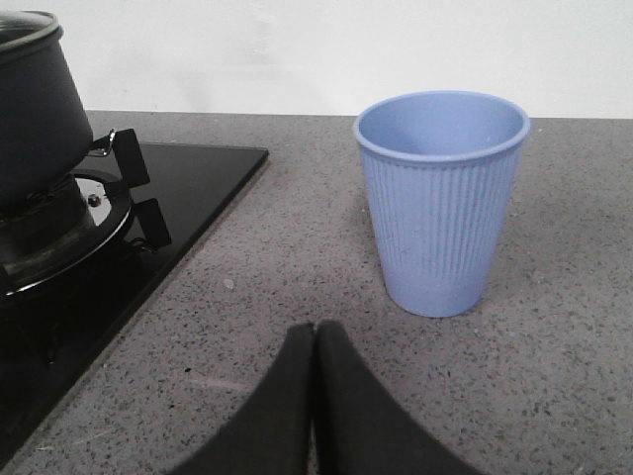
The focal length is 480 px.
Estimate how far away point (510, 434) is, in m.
0.212
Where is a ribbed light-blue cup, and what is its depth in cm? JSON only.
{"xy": [436, 264], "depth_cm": 24.0}
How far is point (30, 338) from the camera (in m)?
0.284
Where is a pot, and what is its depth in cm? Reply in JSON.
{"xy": [45, 128], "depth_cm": 30.8}
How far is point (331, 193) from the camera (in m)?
0.403
